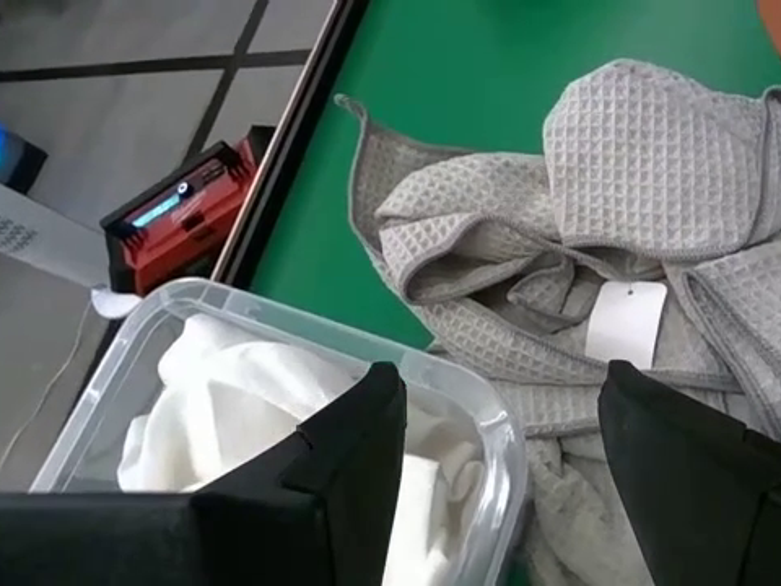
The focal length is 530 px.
**Does the white tag at [627, 319] sit on the left-hand side of the gripper in this picture? True or false?**
false

**If the hand keeps moving straight where it points, how far until the fingertips are level with the white tag at [627, 319], in centimetres?**
~16.0 centimetres

